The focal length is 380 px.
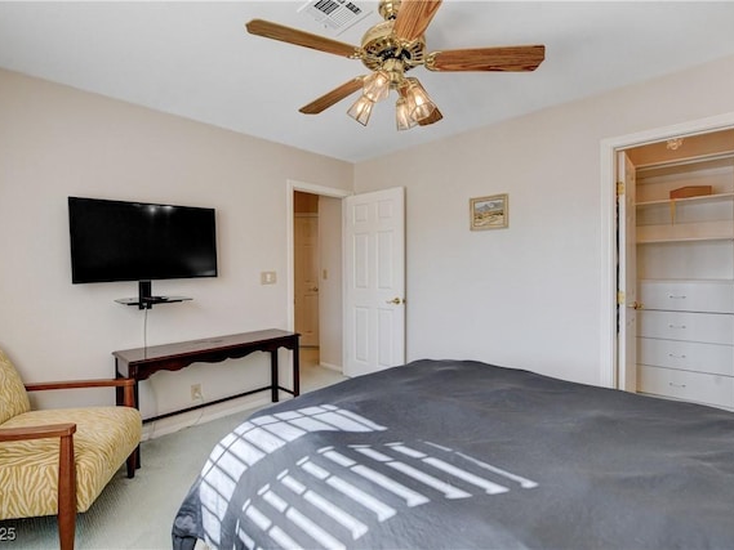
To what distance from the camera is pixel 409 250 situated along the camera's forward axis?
3.81 meters

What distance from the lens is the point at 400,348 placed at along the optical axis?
12.4ft

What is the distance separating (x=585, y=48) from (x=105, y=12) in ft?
8.01

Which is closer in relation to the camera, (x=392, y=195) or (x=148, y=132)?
(x=148, y=132)

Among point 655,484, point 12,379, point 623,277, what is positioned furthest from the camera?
point 623,277

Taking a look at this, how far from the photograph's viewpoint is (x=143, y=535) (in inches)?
68.4

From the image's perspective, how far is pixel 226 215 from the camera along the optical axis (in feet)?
10.5

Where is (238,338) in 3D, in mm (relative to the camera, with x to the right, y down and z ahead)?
(-1062, 519, 3086)

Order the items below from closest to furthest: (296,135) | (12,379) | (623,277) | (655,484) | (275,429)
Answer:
(655,484)
(275,429)
(12,379)
(623,277)
(296,135)

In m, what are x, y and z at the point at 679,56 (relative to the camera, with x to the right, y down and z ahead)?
(1.79, -1.26, 2.24)

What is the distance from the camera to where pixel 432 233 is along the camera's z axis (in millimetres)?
3634

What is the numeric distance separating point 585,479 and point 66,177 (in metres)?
3.08

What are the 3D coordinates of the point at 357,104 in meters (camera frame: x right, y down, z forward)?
(-0.05, -0.82, 1.82)

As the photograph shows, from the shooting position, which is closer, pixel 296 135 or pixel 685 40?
pixel 685 40

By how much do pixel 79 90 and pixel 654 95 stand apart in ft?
12.2

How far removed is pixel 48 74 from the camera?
2247 mm

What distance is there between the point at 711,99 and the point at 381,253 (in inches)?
103

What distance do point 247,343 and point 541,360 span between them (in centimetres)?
227

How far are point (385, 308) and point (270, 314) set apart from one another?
115cm

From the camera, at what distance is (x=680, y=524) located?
86cm

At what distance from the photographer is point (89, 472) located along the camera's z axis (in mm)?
1609

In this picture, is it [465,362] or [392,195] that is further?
[392,195]

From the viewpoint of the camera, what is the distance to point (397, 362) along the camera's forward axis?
3778 mm
